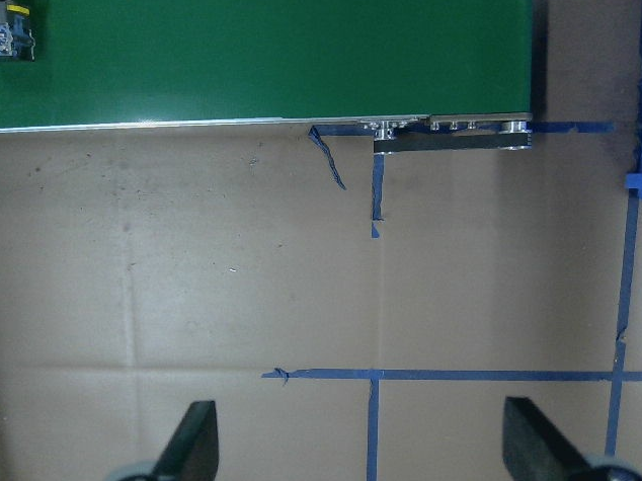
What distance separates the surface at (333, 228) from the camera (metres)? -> The surface at (333, 228) sits about 0.454 m away.
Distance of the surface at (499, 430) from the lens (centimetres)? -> The depth is 47.4 cm.
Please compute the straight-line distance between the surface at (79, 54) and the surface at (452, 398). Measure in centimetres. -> approx 45.7 cm
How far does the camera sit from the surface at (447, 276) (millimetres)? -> That's 455 mm.
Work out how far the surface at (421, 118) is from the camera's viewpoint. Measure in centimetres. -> It's roughly 37.0 cm from the lens.
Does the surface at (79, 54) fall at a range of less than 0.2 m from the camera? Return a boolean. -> False
